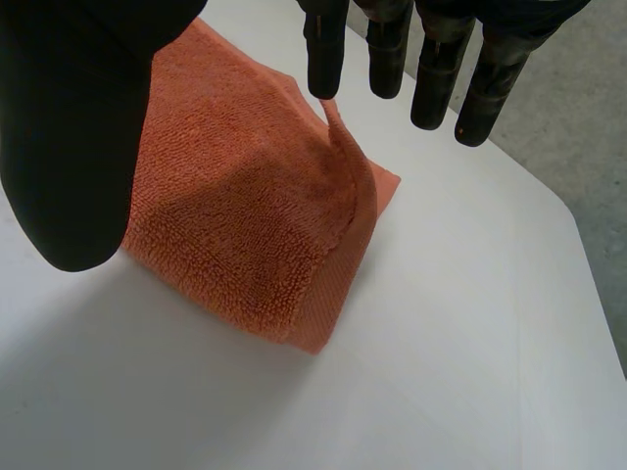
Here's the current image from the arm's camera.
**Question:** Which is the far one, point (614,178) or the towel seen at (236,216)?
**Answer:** It's point (614,178).

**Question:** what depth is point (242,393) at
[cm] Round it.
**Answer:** The depth is 17 centimetres.

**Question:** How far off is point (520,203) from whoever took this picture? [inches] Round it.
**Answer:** 20 inches.

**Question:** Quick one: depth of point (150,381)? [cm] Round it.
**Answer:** Its depth is about 15 centimetres.

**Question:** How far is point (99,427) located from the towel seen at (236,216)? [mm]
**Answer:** Estimated: 118 millimetres.

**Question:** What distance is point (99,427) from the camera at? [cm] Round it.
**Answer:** Its depth is about 14 centimetres.

